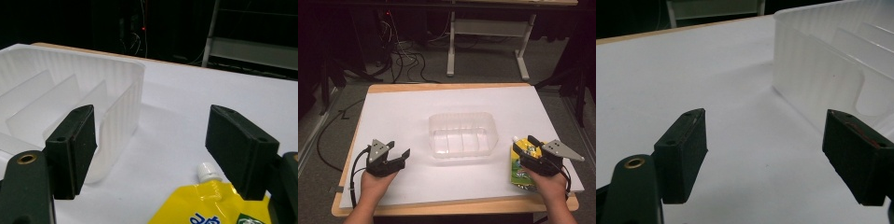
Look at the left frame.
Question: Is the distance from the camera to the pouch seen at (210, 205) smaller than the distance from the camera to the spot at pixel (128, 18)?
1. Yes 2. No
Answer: 1

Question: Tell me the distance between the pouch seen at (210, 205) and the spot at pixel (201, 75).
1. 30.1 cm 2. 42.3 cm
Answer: 1

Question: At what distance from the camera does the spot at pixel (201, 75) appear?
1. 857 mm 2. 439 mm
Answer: 2

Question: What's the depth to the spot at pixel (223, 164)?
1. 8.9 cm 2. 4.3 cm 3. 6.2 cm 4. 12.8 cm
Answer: 1

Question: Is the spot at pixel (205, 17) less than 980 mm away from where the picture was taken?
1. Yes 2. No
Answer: 2

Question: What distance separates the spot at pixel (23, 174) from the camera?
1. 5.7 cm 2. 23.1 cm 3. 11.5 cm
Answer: 1

